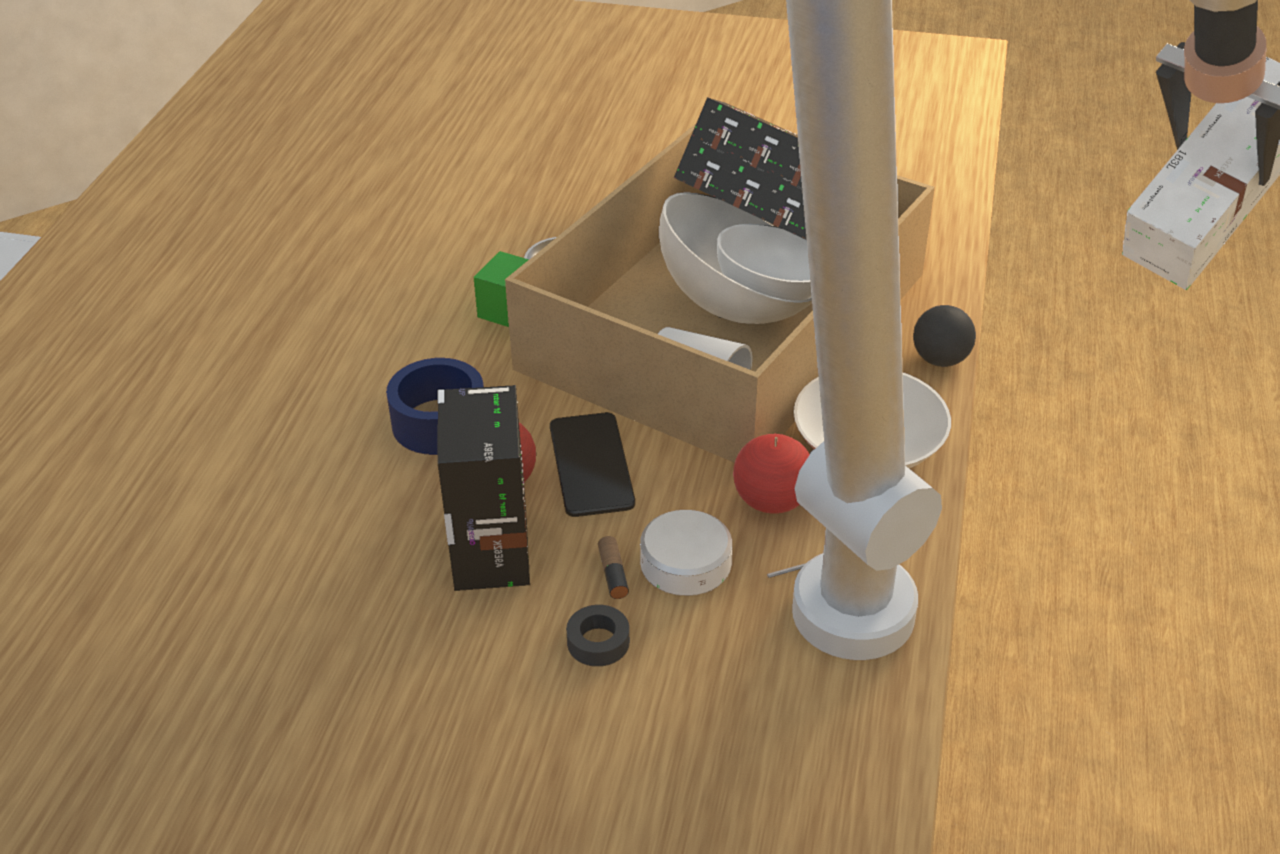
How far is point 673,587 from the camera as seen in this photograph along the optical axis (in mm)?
1369

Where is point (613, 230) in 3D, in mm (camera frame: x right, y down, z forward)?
(-30, -223, 1699)

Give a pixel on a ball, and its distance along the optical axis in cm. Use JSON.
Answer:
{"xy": [944, 335], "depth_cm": 158.2}

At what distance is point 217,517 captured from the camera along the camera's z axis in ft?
4.797

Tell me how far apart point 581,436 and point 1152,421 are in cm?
173.2

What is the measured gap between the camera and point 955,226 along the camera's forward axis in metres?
1.834

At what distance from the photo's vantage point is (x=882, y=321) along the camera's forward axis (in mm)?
1079

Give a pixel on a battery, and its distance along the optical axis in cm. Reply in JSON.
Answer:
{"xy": [613, 567], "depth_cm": 138.2}

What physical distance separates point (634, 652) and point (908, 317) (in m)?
0.578

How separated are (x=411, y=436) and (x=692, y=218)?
424 mm

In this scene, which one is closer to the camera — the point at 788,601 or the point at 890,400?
the point at 890,400

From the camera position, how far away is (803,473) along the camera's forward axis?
125.9cm

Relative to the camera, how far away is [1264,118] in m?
1.181

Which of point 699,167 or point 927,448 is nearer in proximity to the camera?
point 927,448

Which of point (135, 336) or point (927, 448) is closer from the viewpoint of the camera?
point (927, 448)

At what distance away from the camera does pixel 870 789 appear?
3.994ft

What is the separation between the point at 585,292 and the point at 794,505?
0.405 meters

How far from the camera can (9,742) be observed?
1261 mm

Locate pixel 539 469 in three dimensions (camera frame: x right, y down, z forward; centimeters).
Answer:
(-10.1, 4.3, 151.0)
